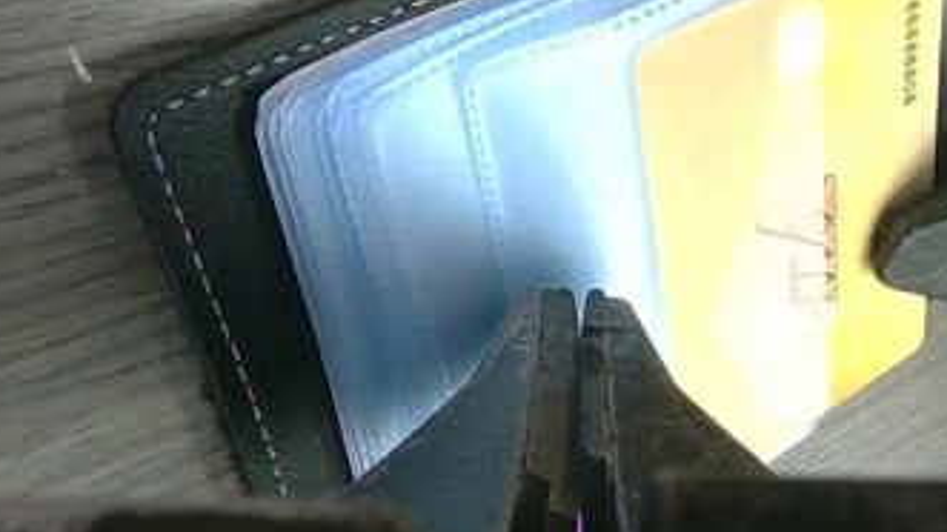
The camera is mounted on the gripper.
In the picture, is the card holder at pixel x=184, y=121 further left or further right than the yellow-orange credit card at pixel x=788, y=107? left
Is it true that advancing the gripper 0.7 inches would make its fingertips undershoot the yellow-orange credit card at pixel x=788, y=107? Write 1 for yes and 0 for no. 1
